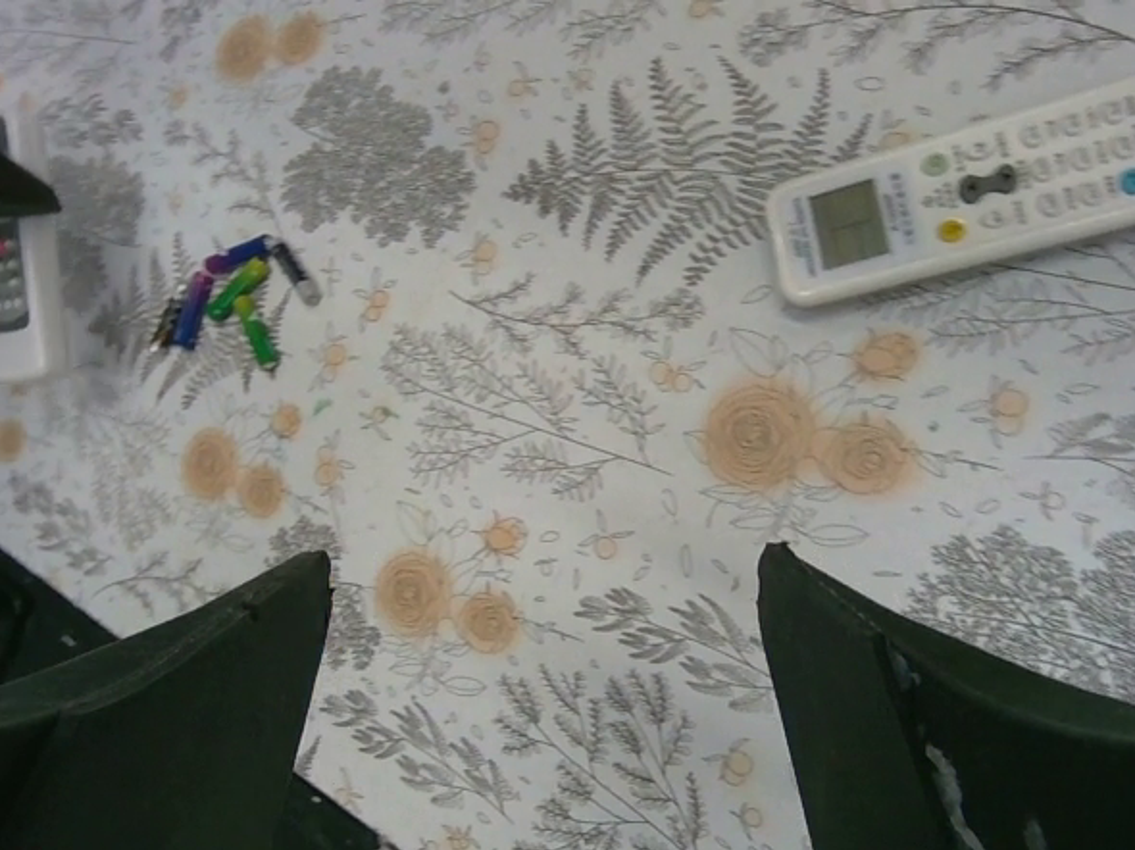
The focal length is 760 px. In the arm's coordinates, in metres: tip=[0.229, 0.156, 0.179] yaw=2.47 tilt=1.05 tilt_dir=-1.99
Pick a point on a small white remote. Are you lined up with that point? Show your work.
Small white remote: pixel (1064, 172)
Where the gripper would land if lowered vertically: (712, 565)
Error right in the image ≈ 0.124 m
Error up in the image ≈ 0.129 m
Image right, in the arm's axes = (cos(yaw), sin(yaw)) = (cos(2.47), sin(2.47)) = (-0.783, 0.622)
Image up, in the arm's axes = (-sin(yaw), cos(yaw)) = (-0.622, -0.783)
Move = error right × image right + error up × image up = 0.124 × (-0.783, 0.622) + 0.129 × (-0.622, -0.783) = (-0.177, -0.024) m
New position = tip + move = (0.229, 0.156) + (-0.177, -0.024) = (0.052, 0.132) m
Distance to move = √((-0.177)² + (-0.024)²) = 0.179 m
Lined up (within 0.02 m)? 0.179 ≥ 0.02, so no
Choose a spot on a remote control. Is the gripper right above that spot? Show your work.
Remote control: pixel (18, 249)
Where the gripper would land if lowered vertically: (712, 565)
Error right in the image ≈ -0.324 m
Error up in the image ≈ 0.154 m
Image right, in the arm's axes = (cos(yaw), sin(yaw)) = (cos(2.47), sin(2.47)) = (-0.783, 0.622)
Image up, in the arm's axes = (-sin(yaw), cos(yaw)) = (-0.622, -0.783)
Move = error right × image right + error up × image up = -0.324 × (-0.783, 0.622) + 0.154 × (-0.622, -0.783) = (0.158, -0.322) m
New position = tip + move = (0.229, 0.156) + (0.158, -0.322) = (0.387, -0.166) m
Distance to move = √(0.158² + (-0.322)²) = 0.359 m
Lined up (within 0.02 m)? 0.359 ≥ 0.02, so no
